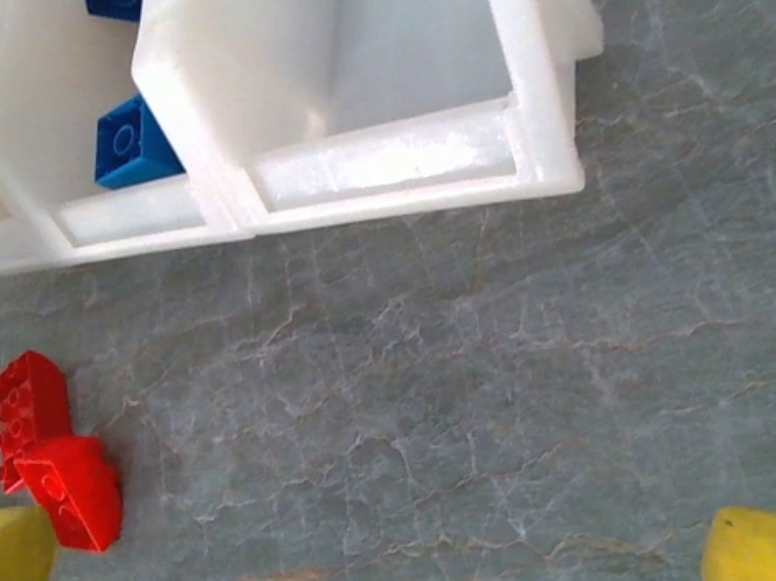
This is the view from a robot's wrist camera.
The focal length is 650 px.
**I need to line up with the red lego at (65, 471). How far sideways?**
Probably 13 centimeters to the left.

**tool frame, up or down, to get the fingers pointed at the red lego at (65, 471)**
Move down.

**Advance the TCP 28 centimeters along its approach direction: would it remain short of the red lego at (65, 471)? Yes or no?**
no

